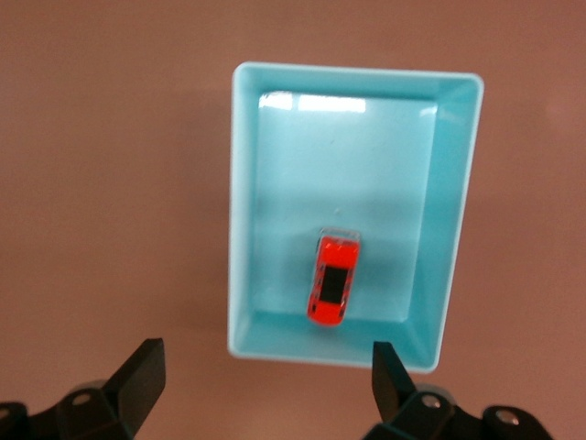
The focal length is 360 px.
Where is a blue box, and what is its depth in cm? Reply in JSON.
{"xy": [457, 203], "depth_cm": 37.0}
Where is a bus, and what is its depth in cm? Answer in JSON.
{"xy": [333, 280], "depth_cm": 43.5}
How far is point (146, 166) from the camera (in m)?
0.47
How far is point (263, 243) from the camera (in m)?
0.48
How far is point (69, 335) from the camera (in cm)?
53.2
